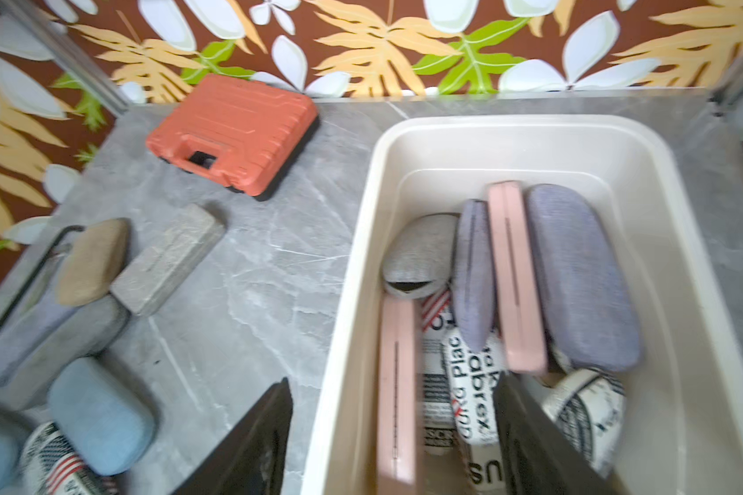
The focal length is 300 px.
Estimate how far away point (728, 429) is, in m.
0.149
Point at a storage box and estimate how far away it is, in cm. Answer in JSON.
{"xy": [696, 446], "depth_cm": 16.4}
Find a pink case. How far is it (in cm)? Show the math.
Pixel: (519, 313)
Edge pixels: (496, 282), (534, 276)
Apparent size = √((534 - 496)² + (282 - 276)²) = 38 px
True size ≈ 3.1 cm
Depth = focal length · true size / apparent size = 300 · 3.1 / 38 = 24.5 cm
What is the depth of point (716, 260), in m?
0.345
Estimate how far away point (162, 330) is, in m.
0.421
